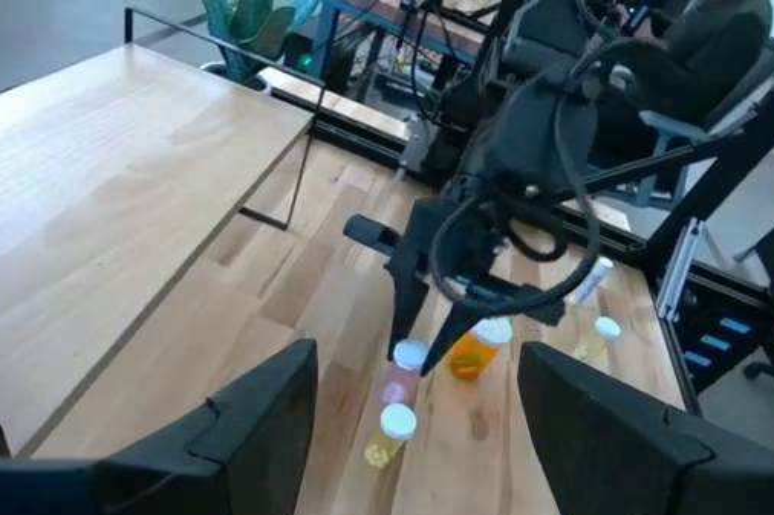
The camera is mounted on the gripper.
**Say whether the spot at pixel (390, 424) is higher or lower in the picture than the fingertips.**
Lower.

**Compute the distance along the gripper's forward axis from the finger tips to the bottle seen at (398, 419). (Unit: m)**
0.217 m.

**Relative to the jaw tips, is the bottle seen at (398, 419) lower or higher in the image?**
Lower.

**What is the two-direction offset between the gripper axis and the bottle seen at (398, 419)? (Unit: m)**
Right: 0.001 m; down: 0.170 m.

